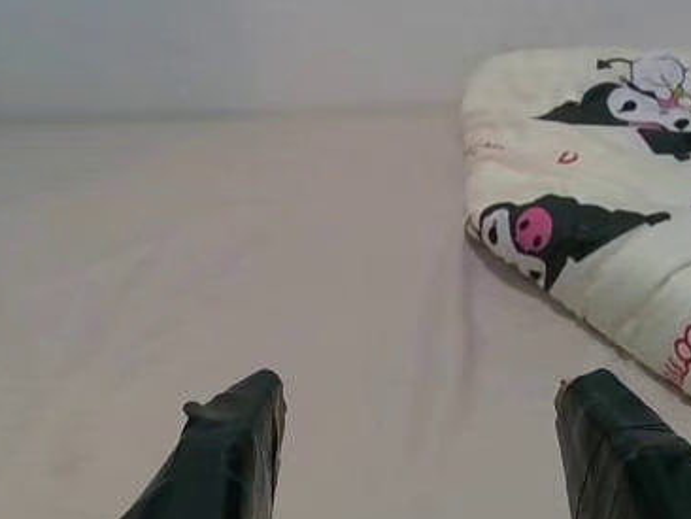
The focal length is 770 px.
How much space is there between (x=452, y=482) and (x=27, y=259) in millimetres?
621

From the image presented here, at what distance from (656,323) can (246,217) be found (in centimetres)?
51.2

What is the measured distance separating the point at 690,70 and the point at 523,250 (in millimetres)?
449

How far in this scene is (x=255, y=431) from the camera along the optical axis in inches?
3.26

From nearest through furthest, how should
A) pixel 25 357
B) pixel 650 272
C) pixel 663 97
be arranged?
pixel 650 272 < pixel 25 357 < pixel 663 97

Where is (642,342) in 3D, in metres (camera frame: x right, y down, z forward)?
(0.244, 0.068, 0.630)

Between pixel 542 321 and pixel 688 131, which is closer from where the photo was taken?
pixel 542 321

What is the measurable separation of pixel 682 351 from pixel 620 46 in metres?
0.604

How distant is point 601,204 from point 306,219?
1.194 feet

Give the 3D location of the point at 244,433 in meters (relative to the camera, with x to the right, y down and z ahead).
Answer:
(-0.011, 0.018, 0.080)

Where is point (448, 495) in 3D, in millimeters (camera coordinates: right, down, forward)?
(76, 175, 563)

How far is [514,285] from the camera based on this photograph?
30.25 inches

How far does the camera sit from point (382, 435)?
0.625 metres

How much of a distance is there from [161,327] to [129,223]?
9.54 inches

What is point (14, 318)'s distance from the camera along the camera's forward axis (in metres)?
0.839

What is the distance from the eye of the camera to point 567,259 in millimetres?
682

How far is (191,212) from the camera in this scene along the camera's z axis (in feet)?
3.235

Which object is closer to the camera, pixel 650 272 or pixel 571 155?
pixel 650 272

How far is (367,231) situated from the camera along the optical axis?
0.891 metres

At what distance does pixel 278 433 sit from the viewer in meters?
0.099

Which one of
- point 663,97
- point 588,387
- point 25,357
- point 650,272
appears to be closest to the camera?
point 588,387

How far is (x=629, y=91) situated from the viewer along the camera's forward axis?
3.211 ft

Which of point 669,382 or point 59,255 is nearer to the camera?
point 669,382
